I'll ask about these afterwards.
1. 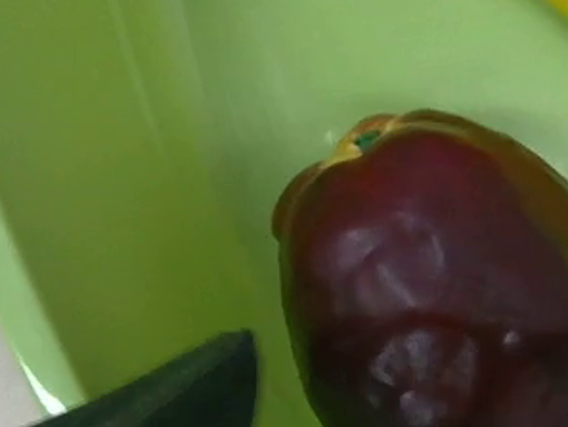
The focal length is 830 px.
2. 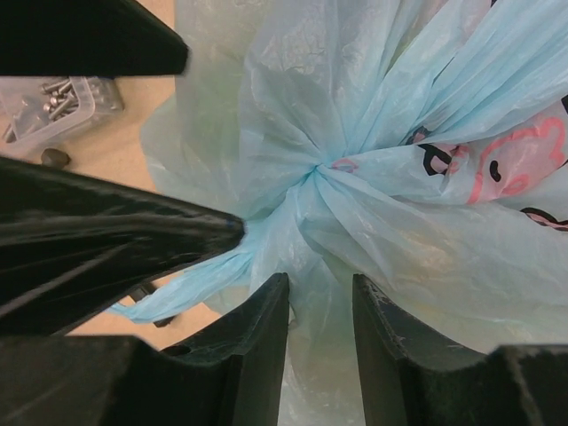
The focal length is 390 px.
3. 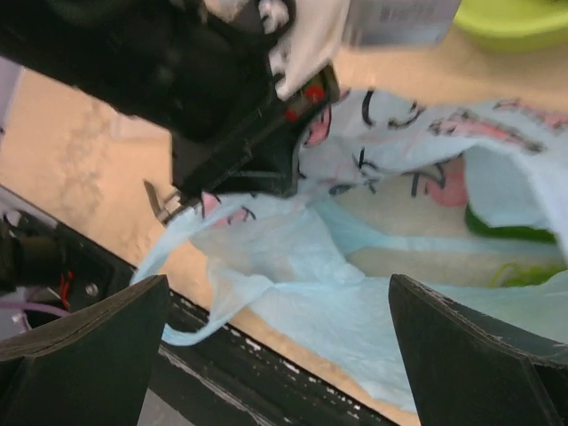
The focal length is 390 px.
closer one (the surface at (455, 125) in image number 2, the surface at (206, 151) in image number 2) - The surface at (455, 125) in image number 2
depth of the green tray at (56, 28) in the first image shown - 17.3cm
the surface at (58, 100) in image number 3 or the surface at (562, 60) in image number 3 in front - The surface at (562, 60) in image number 3
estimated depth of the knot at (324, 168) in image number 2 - 14.2cm
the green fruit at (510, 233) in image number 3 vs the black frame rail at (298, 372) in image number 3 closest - The green fruit
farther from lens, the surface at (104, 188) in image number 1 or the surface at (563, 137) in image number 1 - The surface at (563, 137) in image number 1
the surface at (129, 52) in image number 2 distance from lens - 13.9cm
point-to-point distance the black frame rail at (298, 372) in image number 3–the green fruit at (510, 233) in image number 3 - 22.4cm
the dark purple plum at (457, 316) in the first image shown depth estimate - 14.4cm
